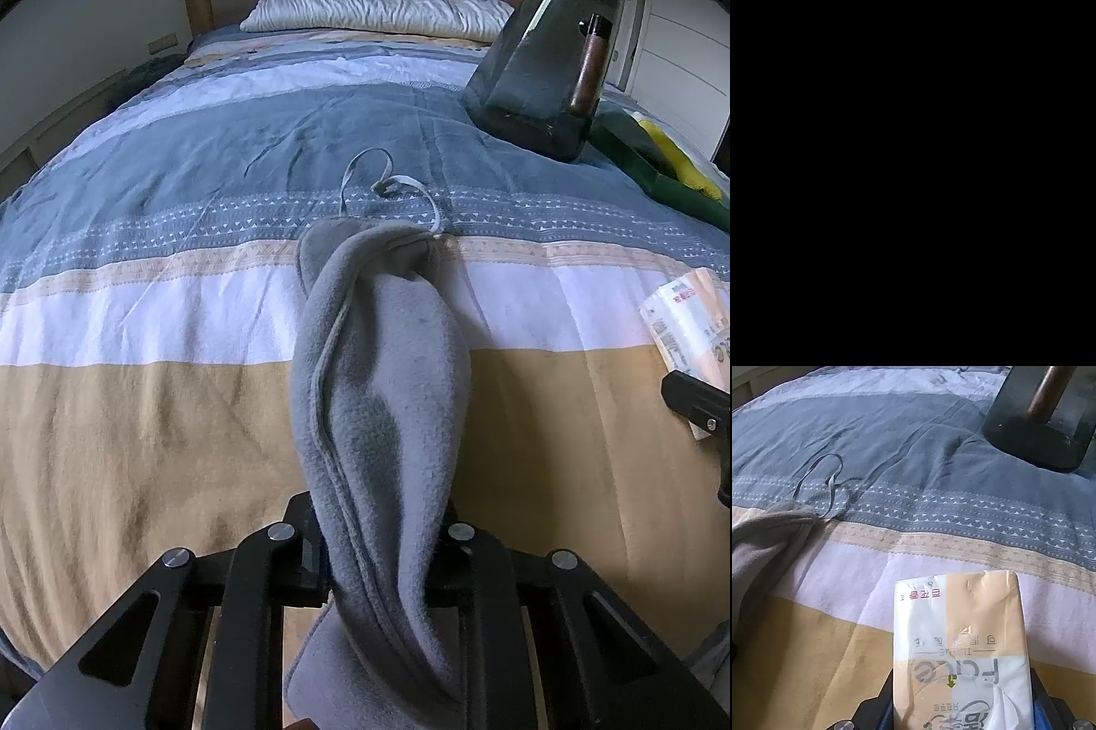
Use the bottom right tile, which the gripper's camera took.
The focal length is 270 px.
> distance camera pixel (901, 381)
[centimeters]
49.7 cm
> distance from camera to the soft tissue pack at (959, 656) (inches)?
3.5 in
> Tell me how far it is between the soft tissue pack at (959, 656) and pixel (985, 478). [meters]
0.179 m
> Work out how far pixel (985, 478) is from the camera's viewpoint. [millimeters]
231 mm
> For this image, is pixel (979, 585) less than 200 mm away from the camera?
Yes
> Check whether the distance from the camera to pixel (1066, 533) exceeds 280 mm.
No
